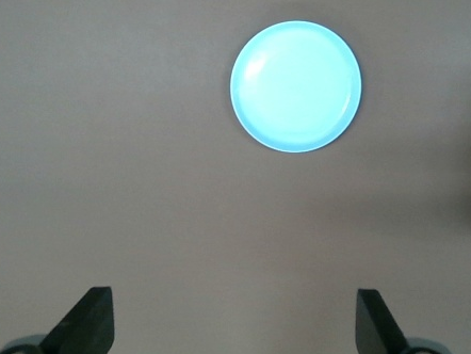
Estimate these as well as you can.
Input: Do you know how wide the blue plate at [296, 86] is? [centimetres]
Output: 18.7 centimetres.
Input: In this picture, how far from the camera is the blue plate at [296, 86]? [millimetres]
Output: 601 millimetres.
